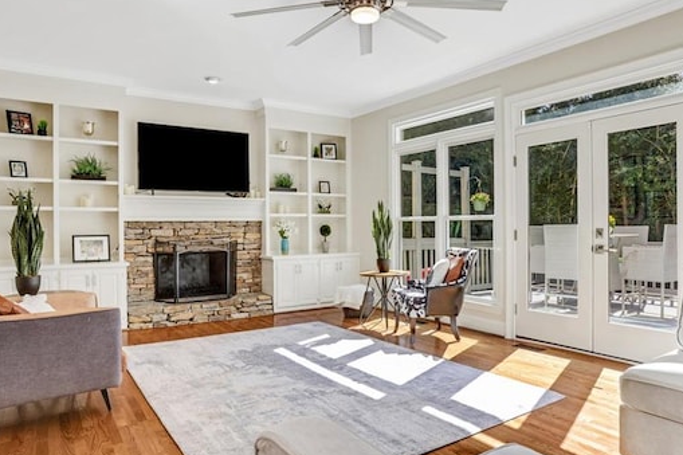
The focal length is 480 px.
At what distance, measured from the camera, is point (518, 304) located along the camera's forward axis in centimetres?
478

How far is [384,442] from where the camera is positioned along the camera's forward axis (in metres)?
2.49

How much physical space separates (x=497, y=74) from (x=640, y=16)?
139cm

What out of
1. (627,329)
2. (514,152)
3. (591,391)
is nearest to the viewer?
(591,391)

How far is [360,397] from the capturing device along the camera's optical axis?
10.3ft

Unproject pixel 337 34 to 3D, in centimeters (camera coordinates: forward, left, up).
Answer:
(416, 4, 166)

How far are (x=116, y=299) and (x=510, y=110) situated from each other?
463cm

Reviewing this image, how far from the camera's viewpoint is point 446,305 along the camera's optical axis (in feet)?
15.1

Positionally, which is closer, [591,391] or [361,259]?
[591,391]

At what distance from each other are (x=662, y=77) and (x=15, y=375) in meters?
4.78

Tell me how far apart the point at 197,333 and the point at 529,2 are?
432cm

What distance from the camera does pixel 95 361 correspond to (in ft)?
9.32

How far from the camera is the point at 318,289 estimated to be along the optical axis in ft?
21.8

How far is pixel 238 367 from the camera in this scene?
12.5 feet

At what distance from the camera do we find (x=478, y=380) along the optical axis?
137 inches

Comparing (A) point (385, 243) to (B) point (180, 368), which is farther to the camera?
(A) point (385, 243)

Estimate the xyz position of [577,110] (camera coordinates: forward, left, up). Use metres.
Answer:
(4.27, -2.08, 1.03)

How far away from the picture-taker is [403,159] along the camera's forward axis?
248 inches

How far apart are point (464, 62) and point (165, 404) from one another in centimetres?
413

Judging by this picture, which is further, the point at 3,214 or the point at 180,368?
the point at 3,214

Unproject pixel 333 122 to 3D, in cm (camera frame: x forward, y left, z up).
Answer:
(705, 12, 152)

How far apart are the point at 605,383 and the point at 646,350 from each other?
66 centimetres

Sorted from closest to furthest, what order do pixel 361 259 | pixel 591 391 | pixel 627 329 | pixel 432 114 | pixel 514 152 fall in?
pixel 591 391 → pixel 627 329 → pixel 514 152 → pixel 432 114 → pixel 361 259
